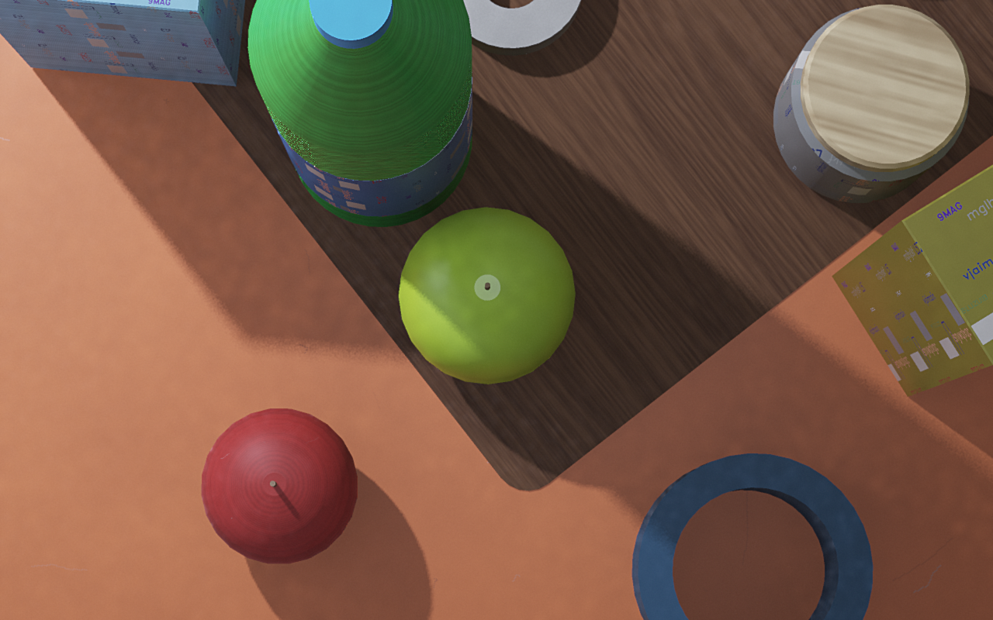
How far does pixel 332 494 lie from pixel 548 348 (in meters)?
0.12

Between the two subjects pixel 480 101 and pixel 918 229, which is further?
pixel 480 101

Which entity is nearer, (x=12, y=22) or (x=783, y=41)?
(x=12, y=22)

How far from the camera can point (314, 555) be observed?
3.969ft

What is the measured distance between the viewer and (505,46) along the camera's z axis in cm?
124.9

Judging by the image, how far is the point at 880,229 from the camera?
1262 millimetres

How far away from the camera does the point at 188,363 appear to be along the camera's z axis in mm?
1253

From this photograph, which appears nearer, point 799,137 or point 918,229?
point 918,229

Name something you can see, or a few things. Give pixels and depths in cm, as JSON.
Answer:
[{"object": "jar", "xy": [871, 103], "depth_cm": 116.8}]

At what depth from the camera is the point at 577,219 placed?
126.1cm

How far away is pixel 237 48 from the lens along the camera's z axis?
125.2 cm

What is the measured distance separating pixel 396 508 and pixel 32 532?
173 mm

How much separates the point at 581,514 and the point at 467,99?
25.0 centimetres

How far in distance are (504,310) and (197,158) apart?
18.3 centimetres

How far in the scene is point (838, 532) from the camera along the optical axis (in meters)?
1.20

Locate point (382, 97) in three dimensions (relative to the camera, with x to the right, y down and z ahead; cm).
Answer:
(-4.4, -8.1, 100.1)

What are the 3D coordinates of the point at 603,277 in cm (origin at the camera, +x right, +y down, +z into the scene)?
(5.1, -1.5, 125.8)

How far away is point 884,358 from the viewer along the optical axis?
1.25m
